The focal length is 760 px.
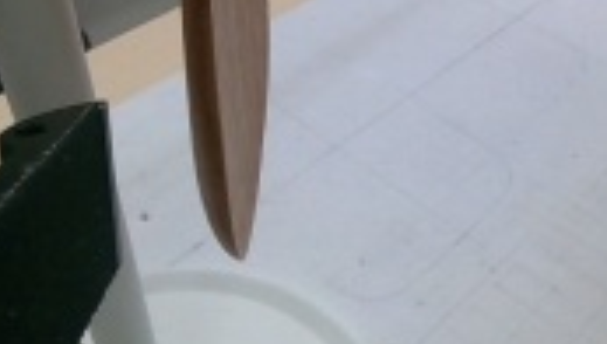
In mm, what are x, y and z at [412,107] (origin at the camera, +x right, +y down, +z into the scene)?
(73, -44, 508)

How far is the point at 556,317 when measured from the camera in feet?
1.297

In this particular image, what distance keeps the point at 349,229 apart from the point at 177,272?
0.324ft

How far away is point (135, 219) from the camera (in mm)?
442

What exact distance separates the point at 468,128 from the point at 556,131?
0.057 m

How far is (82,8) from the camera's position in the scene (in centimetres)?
170.9

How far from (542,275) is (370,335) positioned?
10.1 cm

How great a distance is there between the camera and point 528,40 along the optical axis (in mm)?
560

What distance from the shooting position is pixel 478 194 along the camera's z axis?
0.454m

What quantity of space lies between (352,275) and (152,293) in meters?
0.105

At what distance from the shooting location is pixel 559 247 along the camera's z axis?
1.397 ft

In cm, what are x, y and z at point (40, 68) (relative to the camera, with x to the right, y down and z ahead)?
(-5.7, -2.3, 16.6)

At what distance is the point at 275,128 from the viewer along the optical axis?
0.493 m

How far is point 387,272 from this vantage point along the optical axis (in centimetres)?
41.5

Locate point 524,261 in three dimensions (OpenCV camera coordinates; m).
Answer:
(0.122, 0.049, 0.420)

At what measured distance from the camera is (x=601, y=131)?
0.490 m
